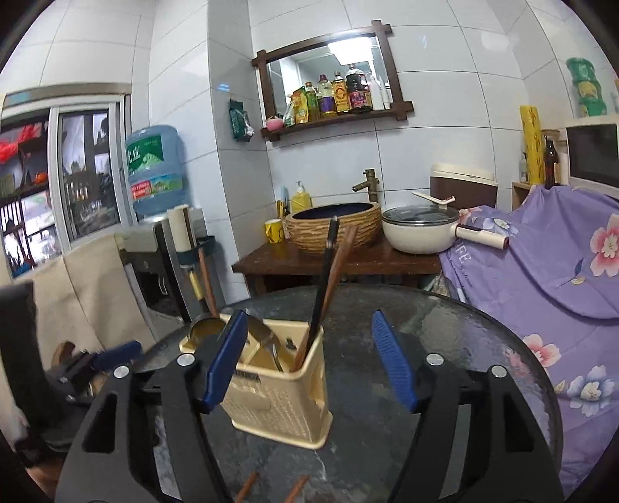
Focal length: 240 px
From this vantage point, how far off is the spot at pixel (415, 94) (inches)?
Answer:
34.2
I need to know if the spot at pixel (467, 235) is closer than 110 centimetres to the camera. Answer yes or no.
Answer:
Yes.
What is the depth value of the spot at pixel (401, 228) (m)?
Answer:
0.700
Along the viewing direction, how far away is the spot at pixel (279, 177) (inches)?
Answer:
49.4
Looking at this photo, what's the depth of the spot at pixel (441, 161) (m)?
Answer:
0.941
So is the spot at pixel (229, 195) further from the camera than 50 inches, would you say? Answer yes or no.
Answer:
No.
